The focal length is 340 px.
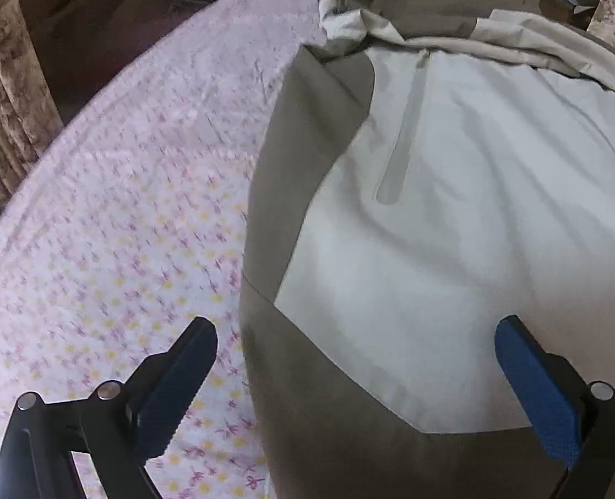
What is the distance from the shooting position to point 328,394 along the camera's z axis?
107 millimetres

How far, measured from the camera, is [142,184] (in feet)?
0.639

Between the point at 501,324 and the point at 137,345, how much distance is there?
0.489ft

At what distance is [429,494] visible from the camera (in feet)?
0.272

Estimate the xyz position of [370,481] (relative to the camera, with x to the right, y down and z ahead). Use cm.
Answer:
(1.7, 7.4, 8.8)

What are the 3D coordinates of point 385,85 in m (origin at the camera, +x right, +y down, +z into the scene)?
(0.059, -0.131, 0.244)

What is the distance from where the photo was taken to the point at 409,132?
0.195 metres

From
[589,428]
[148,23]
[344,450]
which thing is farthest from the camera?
[148,23]

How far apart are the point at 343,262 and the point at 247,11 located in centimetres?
44.3

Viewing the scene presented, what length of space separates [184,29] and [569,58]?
0.483m

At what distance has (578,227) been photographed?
0.434ft

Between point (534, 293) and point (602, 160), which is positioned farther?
point (602, 160)

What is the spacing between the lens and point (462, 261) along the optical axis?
0.400 feet

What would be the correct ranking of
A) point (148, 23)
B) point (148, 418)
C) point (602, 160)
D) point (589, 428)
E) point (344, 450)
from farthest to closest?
point (148, 23), point (602, 160), point (344, 450), point (148, 418), point (589, 428)

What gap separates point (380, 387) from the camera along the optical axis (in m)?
0.110

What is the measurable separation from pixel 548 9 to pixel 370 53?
2.045 metres

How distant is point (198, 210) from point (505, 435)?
0.180 m

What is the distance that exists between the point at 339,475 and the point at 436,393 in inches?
1.73

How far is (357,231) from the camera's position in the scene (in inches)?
5.15

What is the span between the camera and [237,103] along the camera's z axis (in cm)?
24.4

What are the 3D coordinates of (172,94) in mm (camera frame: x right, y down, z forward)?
(-121, -129, 256)

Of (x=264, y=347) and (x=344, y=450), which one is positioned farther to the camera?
(x=264, y=347)
